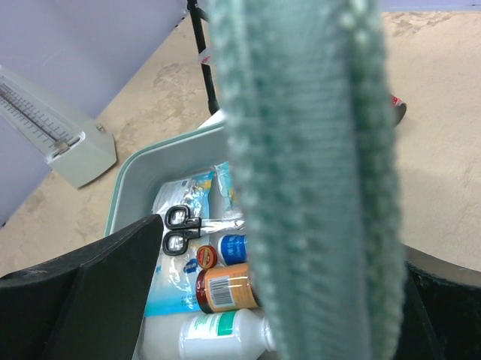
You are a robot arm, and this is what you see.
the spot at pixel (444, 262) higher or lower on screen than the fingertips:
lower
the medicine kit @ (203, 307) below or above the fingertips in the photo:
below
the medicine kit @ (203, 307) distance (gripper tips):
0.174 m
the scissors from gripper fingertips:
0.210 m
